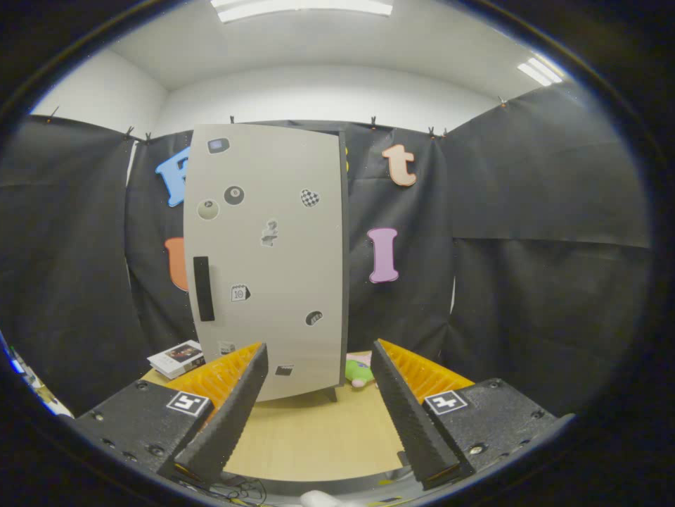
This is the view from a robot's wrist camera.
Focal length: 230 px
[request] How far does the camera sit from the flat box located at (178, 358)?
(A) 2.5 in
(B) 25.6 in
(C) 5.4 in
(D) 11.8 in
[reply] B
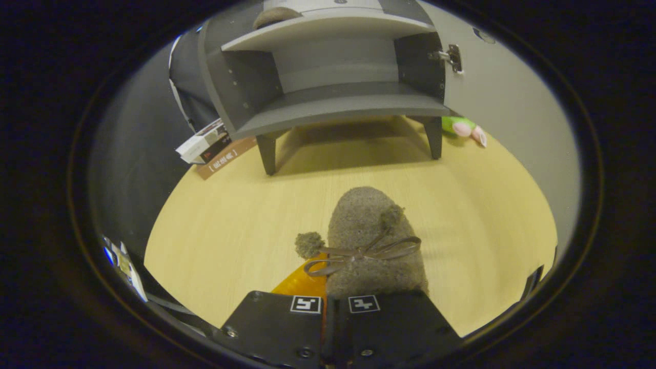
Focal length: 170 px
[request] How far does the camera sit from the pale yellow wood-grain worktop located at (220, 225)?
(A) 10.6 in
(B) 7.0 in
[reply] A
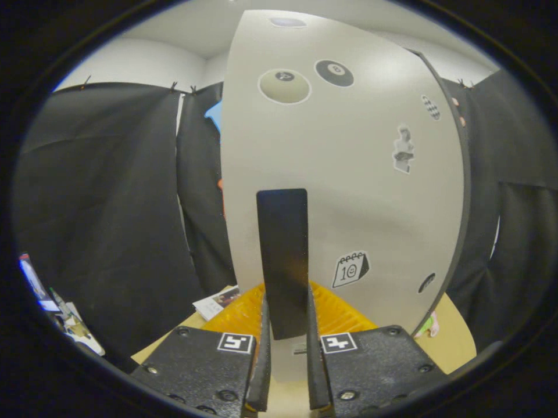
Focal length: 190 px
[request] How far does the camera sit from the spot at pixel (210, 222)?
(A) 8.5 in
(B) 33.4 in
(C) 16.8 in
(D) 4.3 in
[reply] B
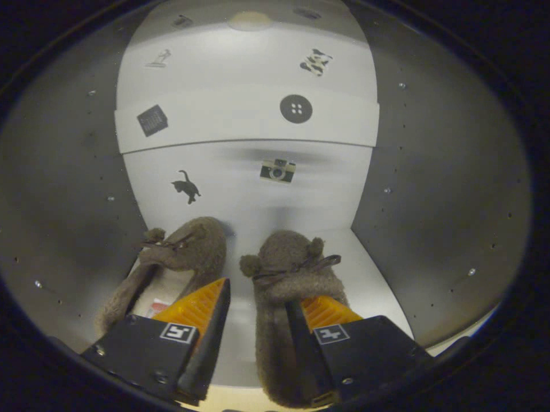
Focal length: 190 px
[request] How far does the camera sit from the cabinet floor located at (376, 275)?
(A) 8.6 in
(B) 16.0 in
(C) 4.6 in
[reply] A
